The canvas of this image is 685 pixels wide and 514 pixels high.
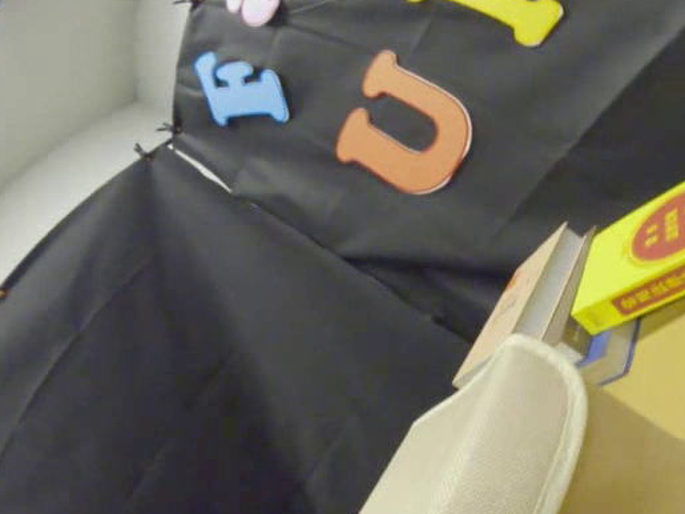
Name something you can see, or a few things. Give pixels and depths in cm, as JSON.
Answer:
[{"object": "box", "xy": [644, 462], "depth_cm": 14.4}]

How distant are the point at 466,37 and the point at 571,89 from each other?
0.23m

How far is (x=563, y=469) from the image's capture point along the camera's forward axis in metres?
0.13

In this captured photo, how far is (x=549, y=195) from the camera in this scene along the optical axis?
747 millimetres

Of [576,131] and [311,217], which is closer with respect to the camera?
[576,131]

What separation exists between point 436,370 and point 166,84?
1519 millimetres

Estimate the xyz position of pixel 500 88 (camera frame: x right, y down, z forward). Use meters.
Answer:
(0.259, -0.376, 0.707)

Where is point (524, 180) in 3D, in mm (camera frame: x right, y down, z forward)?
(337, -183, 770)

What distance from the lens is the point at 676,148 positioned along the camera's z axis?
0.53m

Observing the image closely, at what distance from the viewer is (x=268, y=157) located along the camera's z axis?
1243 mm

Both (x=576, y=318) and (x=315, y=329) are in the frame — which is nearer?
(x=576, y=318)

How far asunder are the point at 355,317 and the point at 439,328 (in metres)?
0.22

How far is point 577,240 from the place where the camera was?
563mm

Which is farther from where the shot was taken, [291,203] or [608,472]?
[291,203]

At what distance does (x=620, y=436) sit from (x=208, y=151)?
151.1 centimetres

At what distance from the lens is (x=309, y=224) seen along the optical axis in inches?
48.60

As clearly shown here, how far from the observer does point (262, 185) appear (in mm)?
1301

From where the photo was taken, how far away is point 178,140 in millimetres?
1529
